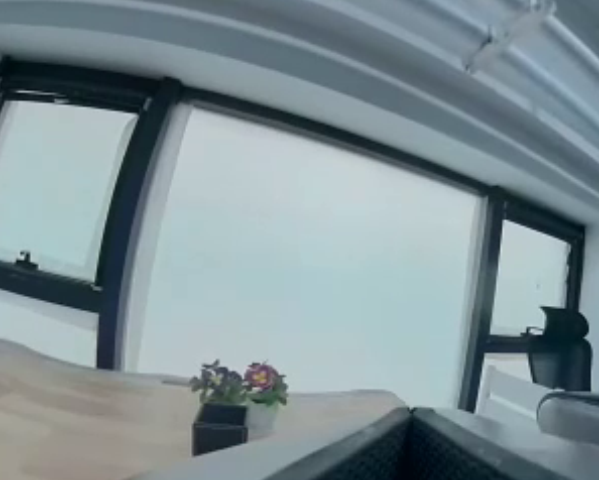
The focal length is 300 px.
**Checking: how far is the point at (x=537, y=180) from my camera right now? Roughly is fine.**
Approximately 119 centimetres.

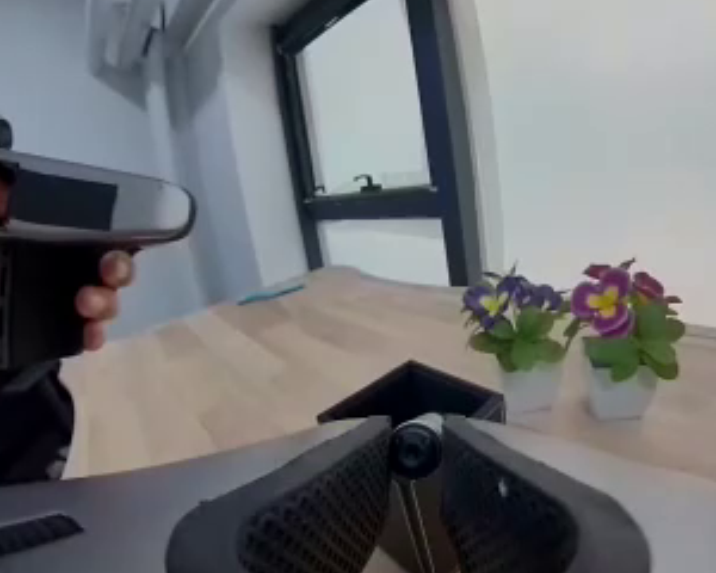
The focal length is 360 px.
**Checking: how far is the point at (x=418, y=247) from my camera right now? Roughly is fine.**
Approximately 122 centimetres.

